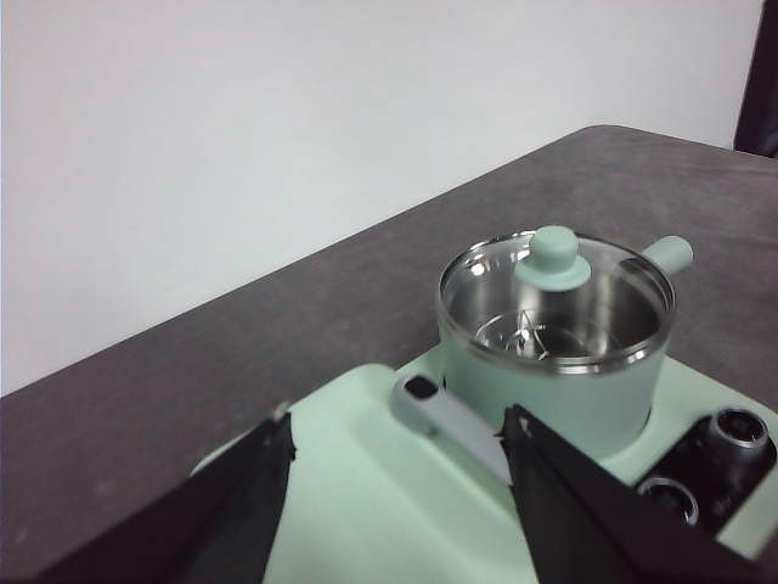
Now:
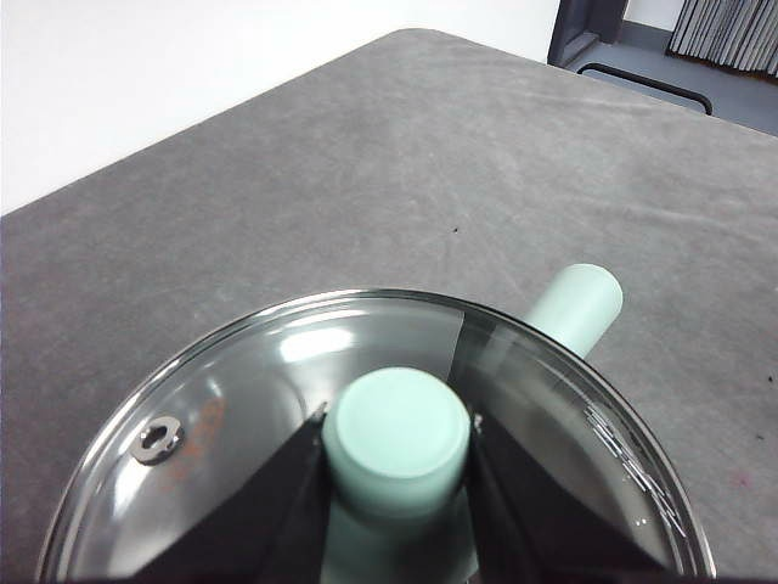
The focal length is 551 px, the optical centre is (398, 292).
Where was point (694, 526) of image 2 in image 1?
[672, 299]
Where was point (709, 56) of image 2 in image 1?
out of view
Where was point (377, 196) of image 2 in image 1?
hidden
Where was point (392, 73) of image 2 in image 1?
[578, 156]
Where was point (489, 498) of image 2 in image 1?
on the gripper
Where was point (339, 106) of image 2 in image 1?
[538, 178]
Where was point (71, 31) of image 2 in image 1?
[391, 139]
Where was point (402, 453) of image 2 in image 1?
[550, 239]
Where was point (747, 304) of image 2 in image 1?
out of view
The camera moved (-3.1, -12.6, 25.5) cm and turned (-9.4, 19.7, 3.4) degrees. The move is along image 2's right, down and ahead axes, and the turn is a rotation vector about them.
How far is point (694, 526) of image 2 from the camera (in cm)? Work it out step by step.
Same point in image 1: (672, 299)
Lens distortion: small
Corrected for the turn = (672, 299) rotated by (9.4, -19.7, -3.4) degrees = (462, 201)
Parallax in y = 201 - 526 = -325 px
Pixels from centre = 201 - 292 = -91 px
Depth = (focal length * move down - pixels from centre * move ahead) / parallax = (551 * (-12.6) - (-91) * 25.5) / (-325) = (-6942.6 - (-2320.5)) / (-325) = -4622.1 / (-325) = 14.2 cm
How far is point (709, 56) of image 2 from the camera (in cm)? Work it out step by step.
Same point in image 1: out of view, so can't triangulate
Estimated depth ≈ 271.7 cm
